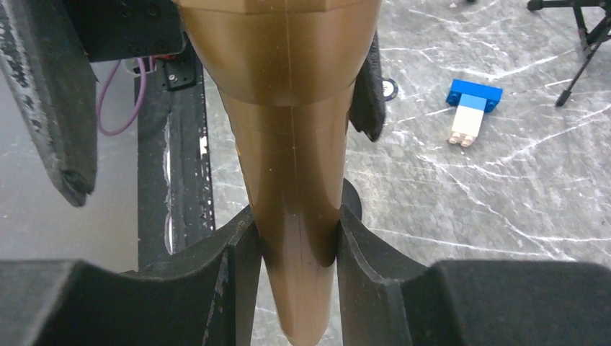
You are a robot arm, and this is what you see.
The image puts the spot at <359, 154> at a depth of 450 mm.
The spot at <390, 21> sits 516 mm from the camera.
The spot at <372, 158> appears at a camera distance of 445 mm.
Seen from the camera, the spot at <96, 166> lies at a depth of 93 mm.
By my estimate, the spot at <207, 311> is 68 mm from the camera.
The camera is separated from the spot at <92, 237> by 472 mm.
